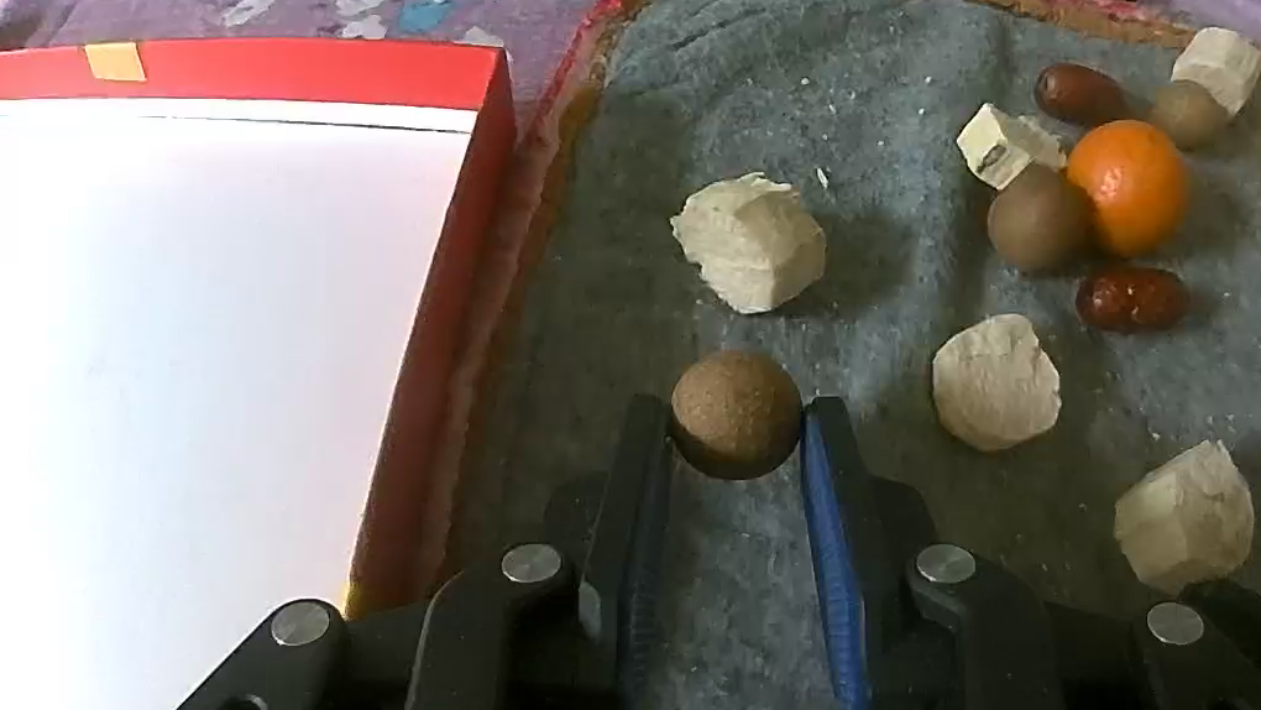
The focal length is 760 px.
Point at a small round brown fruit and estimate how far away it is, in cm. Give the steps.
Pixel: (736, 431)
Edge pixels: (736, 349), (736, 480)
Size in the image = 480 − 349 = 131 px
Real size ≈ 2.0 cm
Depth = focal length × real size / size in the image = 760 × 2.0 / 131 = 11.6 cm
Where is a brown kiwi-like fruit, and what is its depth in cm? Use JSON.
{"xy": [1039, 223], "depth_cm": 16.5}
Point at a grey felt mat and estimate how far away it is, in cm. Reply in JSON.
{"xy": [804, 53], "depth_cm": 21.2}
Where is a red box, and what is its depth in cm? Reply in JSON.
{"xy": [124, 78], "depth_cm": 17.2}
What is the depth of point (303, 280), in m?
0.16
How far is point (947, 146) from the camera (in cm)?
19.0
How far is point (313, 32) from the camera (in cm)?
21.3
